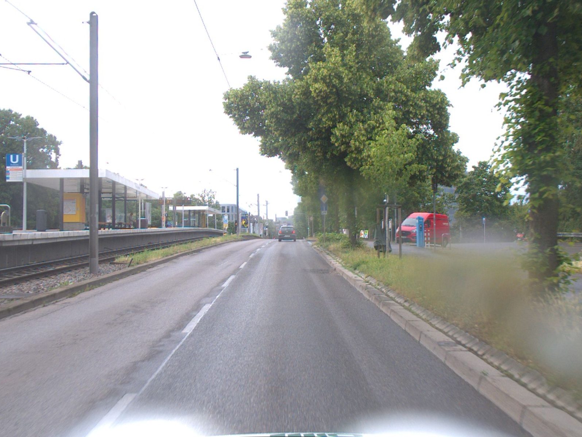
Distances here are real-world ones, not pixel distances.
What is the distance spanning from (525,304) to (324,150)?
66.0ft

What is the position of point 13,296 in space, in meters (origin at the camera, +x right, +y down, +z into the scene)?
(-5.58, 1.49, 11.78)

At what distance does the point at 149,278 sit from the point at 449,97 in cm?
1715

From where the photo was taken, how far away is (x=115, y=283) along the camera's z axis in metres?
14.8

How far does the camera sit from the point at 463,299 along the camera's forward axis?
9.30 meters

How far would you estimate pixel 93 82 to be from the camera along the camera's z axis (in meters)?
17.5

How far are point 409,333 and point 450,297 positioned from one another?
55.0 inches

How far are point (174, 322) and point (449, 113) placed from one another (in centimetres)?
2186

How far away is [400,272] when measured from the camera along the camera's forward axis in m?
13.9

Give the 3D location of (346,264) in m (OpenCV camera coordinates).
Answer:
(1.87, 1.48, 19.84)

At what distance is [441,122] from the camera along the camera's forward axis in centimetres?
2793

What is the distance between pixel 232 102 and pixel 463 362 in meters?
23.6

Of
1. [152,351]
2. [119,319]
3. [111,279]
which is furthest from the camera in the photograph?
[111,279]

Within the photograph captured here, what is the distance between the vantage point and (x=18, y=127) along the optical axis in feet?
238

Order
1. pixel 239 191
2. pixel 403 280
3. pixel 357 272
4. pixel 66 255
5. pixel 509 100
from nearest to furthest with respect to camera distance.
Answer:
pixel 509 100 < pixel 403 280 < pixel 357 272 < pixel 66 255 < pixel 239 191

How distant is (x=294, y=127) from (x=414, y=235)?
16.2 meters

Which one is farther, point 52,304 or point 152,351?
point 52,304

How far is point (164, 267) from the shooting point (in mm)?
19853

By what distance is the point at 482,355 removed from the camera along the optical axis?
638 cm

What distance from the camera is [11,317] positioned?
31.4 feet

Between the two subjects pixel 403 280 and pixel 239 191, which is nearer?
pixel 403 280

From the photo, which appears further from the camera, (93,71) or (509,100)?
(93,71)

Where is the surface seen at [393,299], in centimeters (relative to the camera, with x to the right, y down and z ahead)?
(191, 143, 1098)
